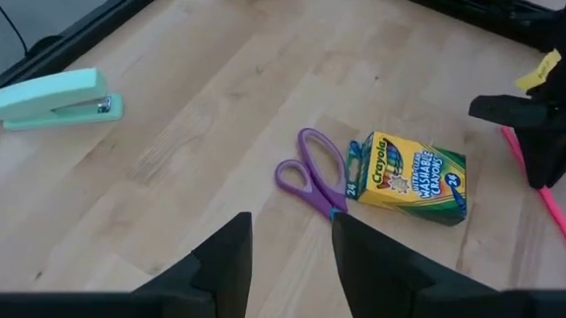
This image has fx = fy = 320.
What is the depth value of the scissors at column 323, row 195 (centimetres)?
Looks like 32.1 centimetres.
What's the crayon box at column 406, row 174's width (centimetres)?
My estimate is 7.7 centimetres.
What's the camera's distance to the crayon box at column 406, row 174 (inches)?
The crayon box at column 406, row 174 sits about 12.4 inches away.
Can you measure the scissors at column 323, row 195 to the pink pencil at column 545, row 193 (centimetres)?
24.6 centimetres
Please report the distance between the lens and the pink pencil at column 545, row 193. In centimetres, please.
It's 34.1 centimetres away.
